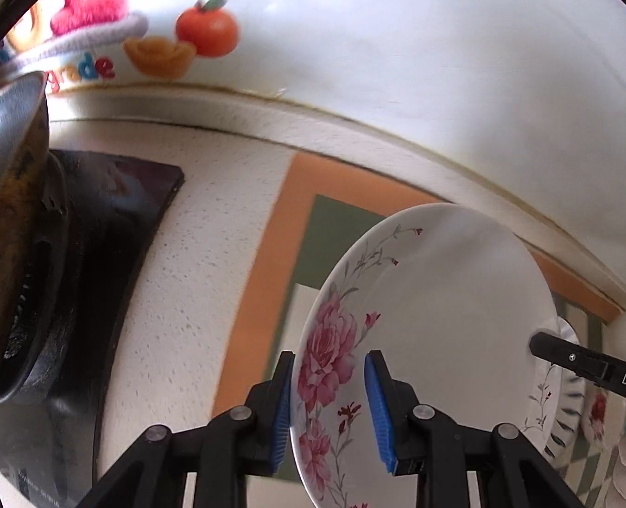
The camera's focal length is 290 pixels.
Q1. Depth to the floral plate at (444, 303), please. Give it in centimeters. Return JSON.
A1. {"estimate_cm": 15.1}

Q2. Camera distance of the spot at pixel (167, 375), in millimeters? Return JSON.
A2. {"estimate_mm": 193}

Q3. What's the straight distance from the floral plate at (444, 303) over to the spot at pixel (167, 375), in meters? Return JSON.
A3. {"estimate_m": 0.212}

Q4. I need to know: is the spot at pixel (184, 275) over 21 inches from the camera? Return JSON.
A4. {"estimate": false}

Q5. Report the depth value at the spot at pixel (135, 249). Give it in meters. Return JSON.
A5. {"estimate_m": 0.225}

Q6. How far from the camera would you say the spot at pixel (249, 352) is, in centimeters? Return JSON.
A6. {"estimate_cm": 20.9}

